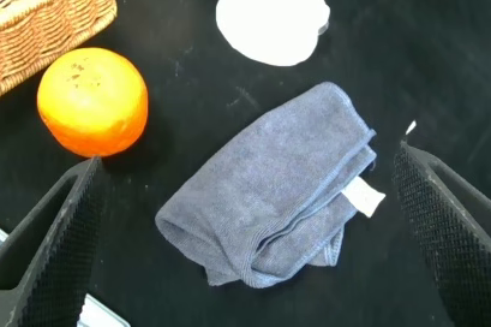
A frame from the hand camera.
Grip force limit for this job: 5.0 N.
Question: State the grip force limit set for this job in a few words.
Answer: 5.0 N

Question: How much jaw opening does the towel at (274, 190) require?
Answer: About 4.7 inches, judging by the image.

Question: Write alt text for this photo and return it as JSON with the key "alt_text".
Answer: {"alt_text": "A grey cloth lies on a black surface between two dark gripper fingers, with an orange and part of a wicker basket at the upper left and a white object at the top."}

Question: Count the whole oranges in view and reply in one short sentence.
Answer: There is one orange.

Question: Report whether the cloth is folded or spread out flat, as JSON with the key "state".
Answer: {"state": "folded"}

